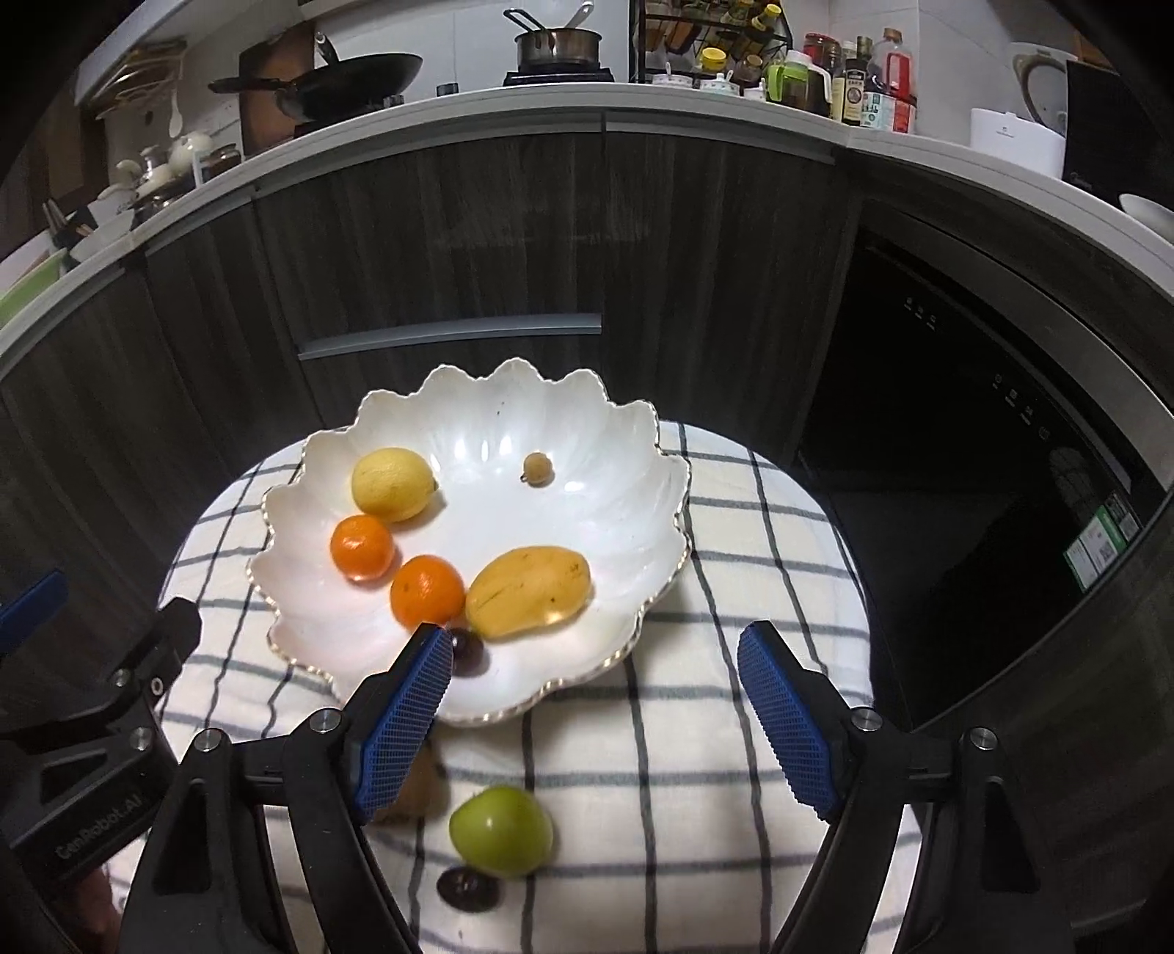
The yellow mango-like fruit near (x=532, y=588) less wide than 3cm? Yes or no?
No
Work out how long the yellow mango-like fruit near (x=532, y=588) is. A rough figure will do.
Around 7cm
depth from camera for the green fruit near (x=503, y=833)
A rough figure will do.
Around 16cm
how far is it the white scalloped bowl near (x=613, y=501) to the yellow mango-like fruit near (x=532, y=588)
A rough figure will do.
Around 10cm
